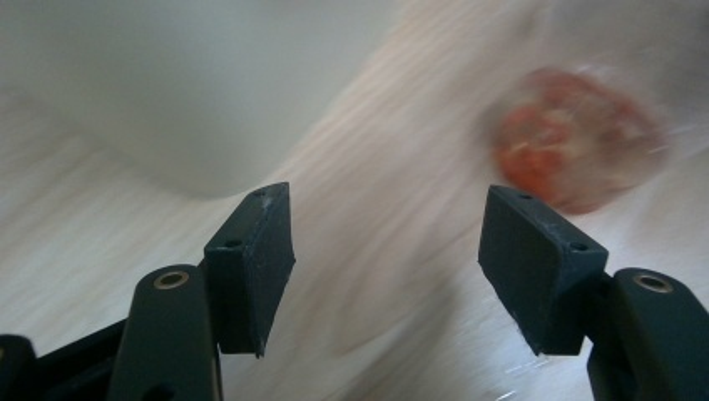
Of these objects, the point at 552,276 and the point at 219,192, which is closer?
the point at 552,276

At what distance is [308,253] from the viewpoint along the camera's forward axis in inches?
4.97

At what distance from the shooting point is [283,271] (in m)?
0.088

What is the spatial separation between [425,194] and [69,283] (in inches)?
4.98

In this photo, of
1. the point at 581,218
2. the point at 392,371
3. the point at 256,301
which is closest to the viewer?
the point at 256,301

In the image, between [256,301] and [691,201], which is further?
[691,201]

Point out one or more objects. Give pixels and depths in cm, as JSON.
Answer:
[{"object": "blurred cup", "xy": [577, 142], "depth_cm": 13.5}]

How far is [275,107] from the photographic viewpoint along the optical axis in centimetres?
12.5

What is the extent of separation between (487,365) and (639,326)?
0.064m

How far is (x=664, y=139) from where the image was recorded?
14.5 cm

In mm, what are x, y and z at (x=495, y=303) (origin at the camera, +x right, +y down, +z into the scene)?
(46, 34, 119)

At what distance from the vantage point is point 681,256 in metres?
0.124

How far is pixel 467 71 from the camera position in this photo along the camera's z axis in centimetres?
16.4

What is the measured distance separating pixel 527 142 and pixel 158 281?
0.423 ft

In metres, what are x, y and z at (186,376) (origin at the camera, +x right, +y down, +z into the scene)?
(-0.021, 0.022, 0.046)

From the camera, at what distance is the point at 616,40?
171 mm

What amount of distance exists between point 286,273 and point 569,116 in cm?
12.1

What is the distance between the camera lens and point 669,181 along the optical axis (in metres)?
0.137
